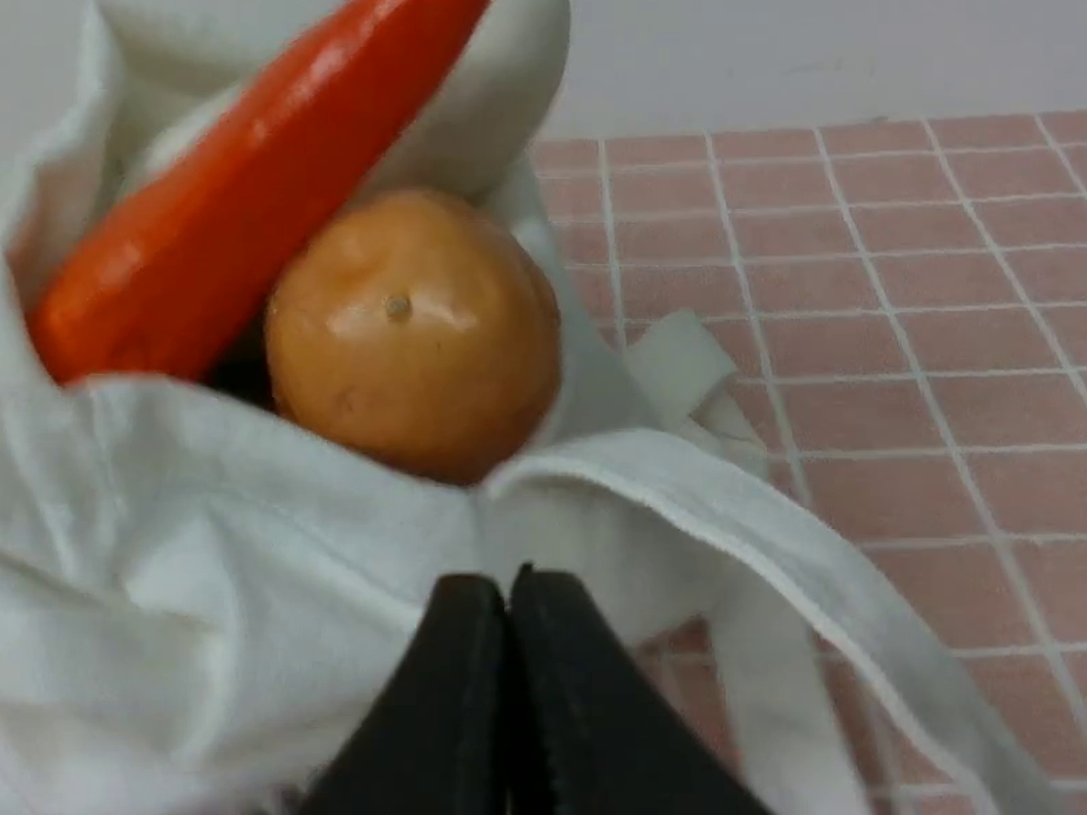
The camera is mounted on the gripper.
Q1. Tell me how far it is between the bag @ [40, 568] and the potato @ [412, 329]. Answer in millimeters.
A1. approx. 85 millimeters

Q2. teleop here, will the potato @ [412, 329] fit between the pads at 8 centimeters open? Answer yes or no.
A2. yes

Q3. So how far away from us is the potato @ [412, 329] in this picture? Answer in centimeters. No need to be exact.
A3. approx. 25 centimeters

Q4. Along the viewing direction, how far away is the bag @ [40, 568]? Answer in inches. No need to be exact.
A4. approx. 9 inches

